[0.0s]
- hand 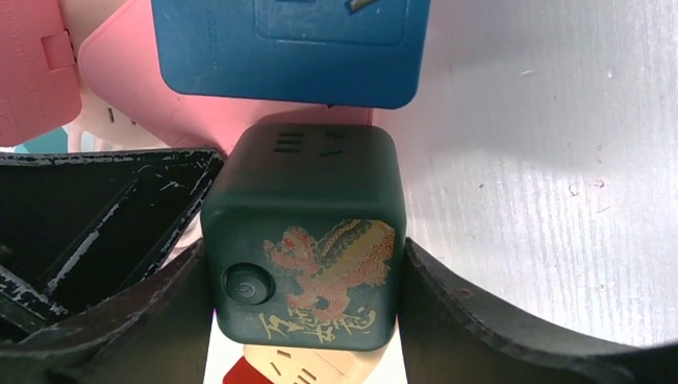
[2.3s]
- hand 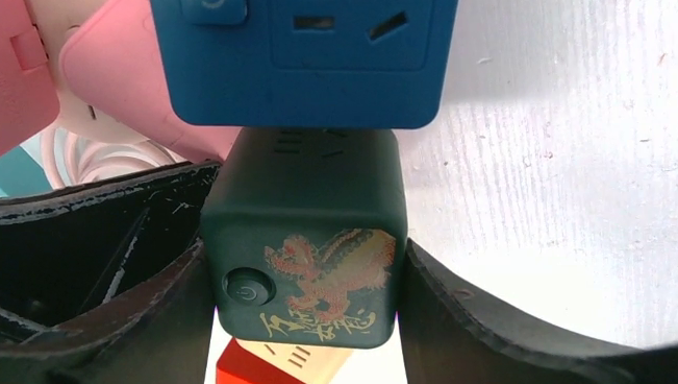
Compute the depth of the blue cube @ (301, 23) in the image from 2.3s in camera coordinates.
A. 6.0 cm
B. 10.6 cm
B

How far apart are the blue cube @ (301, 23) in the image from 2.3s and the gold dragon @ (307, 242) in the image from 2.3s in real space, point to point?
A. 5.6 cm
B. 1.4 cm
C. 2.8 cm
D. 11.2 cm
A

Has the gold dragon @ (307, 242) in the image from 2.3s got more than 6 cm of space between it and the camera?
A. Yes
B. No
A

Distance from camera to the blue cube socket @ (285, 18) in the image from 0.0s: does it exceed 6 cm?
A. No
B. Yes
B

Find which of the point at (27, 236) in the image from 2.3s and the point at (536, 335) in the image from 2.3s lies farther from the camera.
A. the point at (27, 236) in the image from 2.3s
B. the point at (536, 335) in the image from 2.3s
A

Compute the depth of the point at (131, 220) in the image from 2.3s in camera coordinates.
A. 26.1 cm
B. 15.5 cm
B

